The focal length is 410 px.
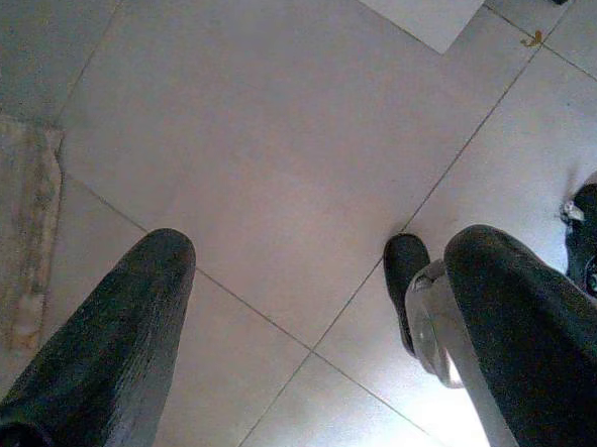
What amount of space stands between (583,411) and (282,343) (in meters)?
0.606

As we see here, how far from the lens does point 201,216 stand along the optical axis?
0.645 meters

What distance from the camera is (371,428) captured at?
2.077 ft

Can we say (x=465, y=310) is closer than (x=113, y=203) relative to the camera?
Yes

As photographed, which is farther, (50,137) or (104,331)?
(50,137)

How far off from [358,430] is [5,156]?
73.2cm

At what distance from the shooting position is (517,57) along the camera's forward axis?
1.882 feet

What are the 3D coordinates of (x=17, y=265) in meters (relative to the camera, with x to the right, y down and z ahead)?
(-0.472, 0.072, 0.685)

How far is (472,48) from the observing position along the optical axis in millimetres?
580

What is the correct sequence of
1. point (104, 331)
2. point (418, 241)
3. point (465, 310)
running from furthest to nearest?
point (418, 241), point (465, 310), point (104, 331)

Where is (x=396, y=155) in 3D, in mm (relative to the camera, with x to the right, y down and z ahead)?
(143, -98, 602)

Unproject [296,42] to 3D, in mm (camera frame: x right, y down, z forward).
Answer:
(-3, -268, 612)

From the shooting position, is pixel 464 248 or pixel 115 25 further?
pixel 115 25

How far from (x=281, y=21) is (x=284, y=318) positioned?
449mm

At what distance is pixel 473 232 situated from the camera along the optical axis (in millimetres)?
96

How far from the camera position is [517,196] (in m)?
0.586

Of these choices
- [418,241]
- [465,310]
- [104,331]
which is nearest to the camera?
[104,331]

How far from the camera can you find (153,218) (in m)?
0.657

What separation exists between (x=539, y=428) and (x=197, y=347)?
2.117ft

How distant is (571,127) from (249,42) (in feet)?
1.566

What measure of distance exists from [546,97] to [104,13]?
26.73 inches

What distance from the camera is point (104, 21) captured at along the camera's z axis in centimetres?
65.5

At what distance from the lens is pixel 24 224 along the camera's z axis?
0.692m
